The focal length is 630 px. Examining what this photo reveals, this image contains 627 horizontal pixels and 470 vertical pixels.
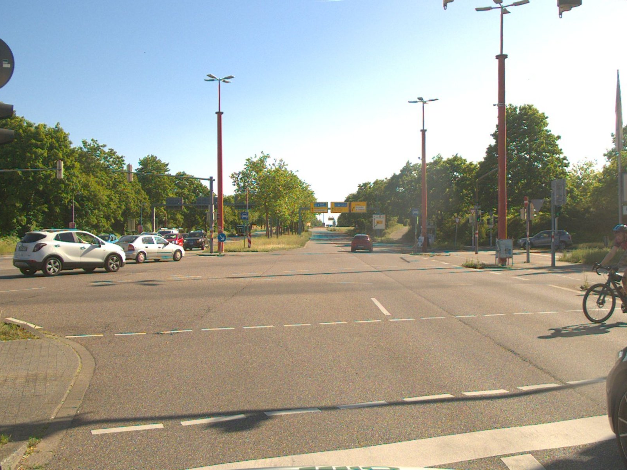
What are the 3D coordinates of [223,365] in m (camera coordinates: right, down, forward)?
(-1.10, 1.52, 7.76)

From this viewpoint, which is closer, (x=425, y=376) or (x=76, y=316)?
(x=425, y=376)

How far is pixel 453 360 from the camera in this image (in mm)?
7916

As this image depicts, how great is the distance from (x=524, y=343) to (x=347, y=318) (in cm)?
359

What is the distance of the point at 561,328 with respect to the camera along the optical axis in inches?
424

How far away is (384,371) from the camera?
7253mm

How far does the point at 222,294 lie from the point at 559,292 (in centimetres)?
902

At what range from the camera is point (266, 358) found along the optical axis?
8.03m

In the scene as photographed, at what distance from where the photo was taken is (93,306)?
1338 cm

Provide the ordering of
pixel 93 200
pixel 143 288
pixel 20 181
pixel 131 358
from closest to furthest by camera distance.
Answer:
pixel 131 358 < pixel 143 288 < pixel 20 181 < pixel 93 200

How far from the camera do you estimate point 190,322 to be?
11074 millimetres

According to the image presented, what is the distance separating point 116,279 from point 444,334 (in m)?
14.1

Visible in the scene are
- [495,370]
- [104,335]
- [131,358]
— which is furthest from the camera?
[104,335]

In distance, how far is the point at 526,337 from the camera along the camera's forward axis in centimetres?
976

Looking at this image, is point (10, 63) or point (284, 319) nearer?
point (10, 63)

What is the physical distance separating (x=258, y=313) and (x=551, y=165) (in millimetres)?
55267

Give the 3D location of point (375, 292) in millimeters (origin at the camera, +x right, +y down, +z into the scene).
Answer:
(1638, 1445, 16707)

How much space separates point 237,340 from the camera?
946 centimetres

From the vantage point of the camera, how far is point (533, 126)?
64.5m

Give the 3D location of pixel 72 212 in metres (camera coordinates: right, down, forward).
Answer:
(-27.80, -2.53, 73.06)

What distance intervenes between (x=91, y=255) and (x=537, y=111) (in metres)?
54.1

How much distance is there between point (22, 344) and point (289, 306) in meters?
5.76
